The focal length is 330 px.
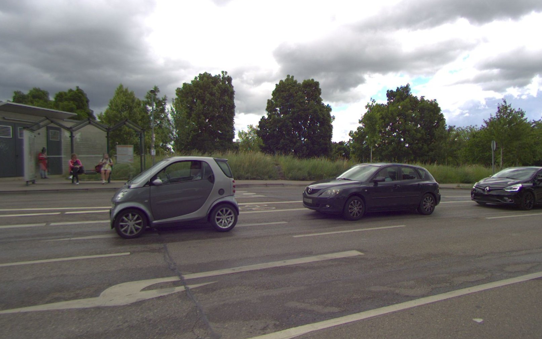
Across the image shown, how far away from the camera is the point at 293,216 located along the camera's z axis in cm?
801

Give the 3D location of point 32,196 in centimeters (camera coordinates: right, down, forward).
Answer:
(-775, 84, 1094)

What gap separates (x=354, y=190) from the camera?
28.5 feet

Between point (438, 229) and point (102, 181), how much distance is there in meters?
13.0

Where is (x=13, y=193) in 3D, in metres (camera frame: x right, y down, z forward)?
(-8.78, 0.78, 11.50)

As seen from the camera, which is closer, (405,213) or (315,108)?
(405,213)

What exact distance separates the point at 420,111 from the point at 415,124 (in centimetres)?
474

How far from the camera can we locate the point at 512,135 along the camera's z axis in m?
28.2

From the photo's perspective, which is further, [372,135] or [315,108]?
[315,108]

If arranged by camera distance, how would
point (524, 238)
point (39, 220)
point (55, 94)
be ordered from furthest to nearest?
point (55, 94) → point (39, 220) → point (524, 238)

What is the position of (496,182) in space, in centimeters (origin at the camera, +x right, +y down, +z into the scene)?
(768, 42, 1115)

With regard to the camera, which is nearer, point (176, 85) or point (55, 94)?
point (176, 85)

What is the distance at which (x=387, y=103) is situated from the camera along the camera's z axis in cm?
3222

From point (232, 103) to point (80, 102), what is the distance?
775 inches

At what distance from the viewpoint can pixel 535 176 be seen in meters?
11.1

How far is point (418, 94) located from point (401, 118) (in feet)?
19.3

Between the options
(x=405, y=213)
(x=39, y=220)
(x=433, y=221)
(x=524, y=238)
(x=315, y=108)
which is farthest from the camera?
(x=315, y=108)

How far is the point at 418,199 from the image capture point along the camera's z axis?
9.45m

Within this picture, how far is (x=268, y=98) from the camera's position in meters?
32.8

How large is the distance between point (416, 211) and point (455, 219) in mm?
1168

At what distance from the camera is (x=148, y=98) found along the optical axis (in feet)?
77.9

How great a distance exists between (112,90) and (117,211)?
3350 centimetres

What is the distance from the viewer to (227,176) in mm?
7047
